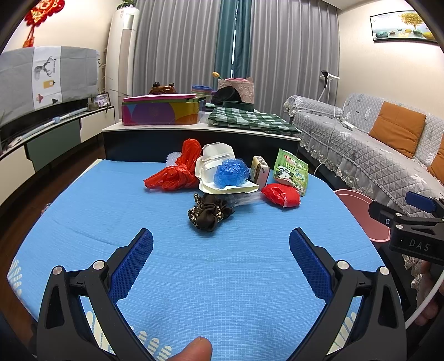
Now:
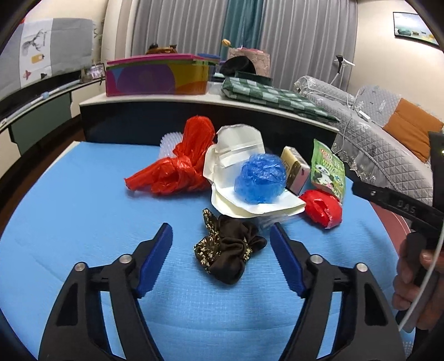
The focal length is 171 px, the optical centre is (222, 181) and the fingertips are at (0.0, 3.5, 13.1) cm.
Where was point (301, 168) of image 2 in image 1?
[261, 167]
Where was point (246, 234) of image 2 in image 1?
[218, 202]
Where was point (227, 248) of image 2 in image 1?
[205, 207]
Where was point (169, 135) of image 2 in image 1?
[172, 154]
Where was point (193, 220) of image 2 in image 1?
[188, 202]
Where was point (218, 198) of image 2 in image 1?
[203, 186]
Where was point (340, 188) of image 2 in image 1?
[300, 181]
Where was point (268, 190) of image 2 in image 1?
[232, 179]
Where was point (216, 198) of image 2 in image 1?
[202, 187]
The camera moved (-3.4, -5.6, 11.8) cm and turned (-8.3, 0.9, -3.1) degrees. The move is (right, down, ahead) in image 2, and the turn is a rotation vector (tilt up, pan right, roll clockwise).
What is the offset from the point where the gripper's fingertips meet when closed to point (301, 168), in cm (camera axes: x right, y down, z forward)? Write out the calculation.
Match in image 1: (261, 167)
Lens distortion: too large to triangulate
Estimated depth ≈ 22.7 cm
Right of the camera ≈ 11.4 cm
Down from the camera ≈ -1.8 cm
Offset = (right, down, depth) - fingertips = (11.4, -1.8, 22.7) - (0.0, 3.5, 13.1) = (11.4, -5.3, 9.6) cm
Would the fingertips close on that exact spot? no
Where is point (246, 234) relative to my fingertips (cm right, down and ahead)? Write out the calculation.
Match in image 1: (218, 202)
Lens distortion: small
With the camera's turn undone = (218, 202) rotated by (8.3, -0.9, 3.1) degrees = (215, 177)
Disparity in y = 177 - 234 = -57 px
Pixels from centre = 177 - 181 = -4 px
Depth = (focal length · move down - pixels from centre · move ahead) / disparity = (171 · (-5.6) - (-4) · 11.8) / (-57) = (-957.6 - (-47.2)) / (-57) = -910.4 / (-57) = 16.0 cm
Right of the camera ≈ 2.3 cm
Down from the camera ≈ 5.2 cm
Offset = (right, down, depth) - fingertips = (2.3, 5.2, 16.0) - (0.0, 3.5, 13.1) = (2.3, 1.7, 2.9) cm
Would the fingertips close on that exact spot? no
